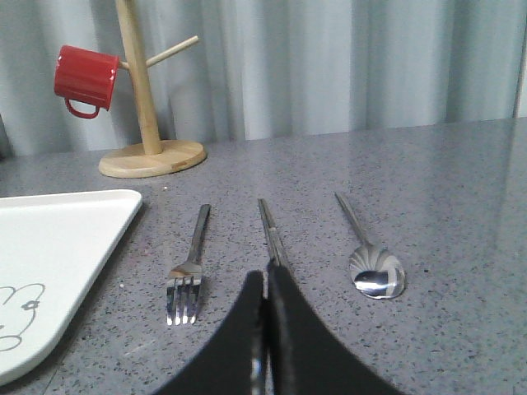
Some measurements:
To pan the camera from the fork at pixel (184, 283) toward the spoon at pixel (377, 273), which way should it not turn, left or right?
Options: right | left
left
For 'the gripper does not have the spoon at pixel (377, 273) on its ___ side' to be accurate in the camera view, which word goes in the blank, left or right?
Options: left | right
left
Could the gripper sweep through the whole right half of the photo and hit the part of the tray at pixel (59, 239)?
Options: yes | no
no
